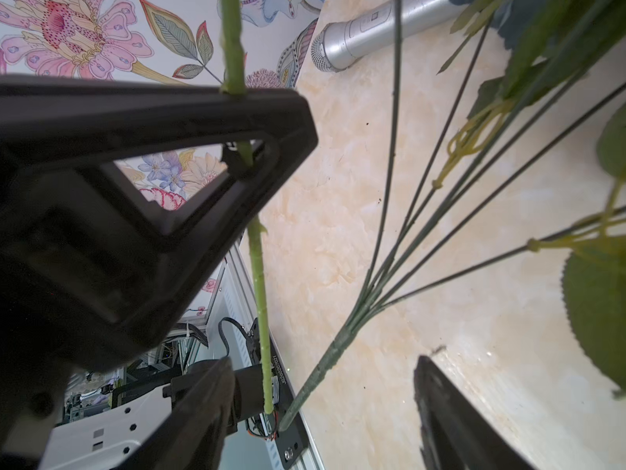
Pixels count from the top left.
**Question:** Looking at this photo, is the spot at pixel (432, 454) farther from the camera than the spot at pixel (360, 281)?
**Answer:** no

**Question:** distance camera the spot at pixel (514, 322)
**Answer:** about 17.7 cm

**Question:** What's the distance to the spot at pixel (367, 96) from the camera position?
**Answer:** about 30.0 cm

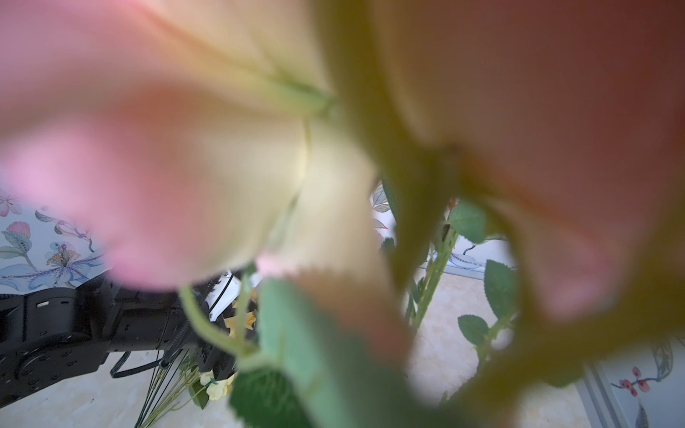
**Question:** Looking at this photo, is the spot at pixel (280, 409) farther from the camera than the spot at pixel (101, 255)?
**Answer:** no

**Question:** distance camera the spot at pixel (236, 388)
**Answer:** about 10.1 cm

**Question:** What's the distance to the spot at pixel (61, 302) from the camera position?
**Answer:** about 24.5 cm

